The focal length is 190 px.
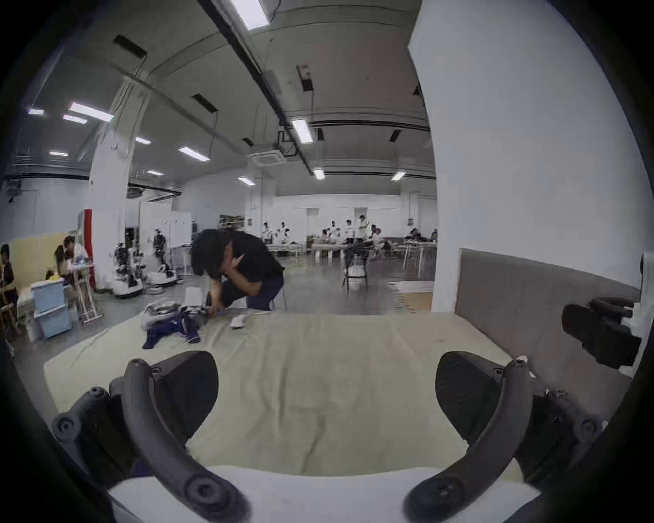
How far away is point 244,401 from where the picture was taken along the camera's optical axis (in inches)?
16.26

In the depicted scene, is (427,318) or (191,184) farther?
(191,184)

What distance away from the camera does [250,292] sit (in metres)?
1.13

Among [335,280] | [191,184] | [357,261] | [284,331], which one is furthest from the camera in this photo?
[191,184]

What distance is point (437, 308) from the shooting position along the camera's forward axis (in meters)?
1.38

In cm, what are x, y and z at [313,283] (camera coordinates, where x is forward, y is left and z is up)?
(370.1, 27.1, -41.2)

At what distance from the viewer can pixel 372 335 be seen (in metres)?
0.80

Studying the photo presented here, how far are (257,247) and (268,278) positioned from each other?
0.24 m

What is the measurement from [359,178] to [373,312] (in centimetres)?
701.2

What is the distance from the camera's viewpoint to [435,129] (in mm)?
1177

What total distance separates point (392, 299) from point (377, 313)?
573mm

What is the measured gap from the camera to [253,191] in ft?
25.82

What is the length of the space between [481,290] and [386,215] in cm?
744.4

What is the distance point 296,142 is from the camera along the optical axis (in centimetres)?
486.6

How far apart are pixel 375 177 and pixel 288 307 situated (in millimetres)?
7301

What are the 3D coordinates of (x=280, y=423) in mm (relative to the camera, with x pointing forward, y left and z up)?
(359, 116, -395)

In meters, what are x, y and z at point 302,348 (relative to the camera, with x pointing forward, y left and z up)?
(0.715, 0.096, -0.339)

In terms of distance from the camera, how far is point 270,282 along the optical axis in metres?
1.31

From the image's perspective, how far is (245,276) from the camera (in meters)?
1.10

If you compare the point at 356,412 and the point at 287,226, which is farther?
the point at 287,226

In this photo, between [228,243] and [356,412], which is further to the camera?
[228,243]

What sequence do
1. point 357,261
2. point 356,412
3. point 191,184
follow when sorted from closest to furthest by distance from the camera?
1. point 356,412
2. point 357,261
3. point 191,184

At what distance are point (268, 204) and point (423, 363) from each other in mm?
8363
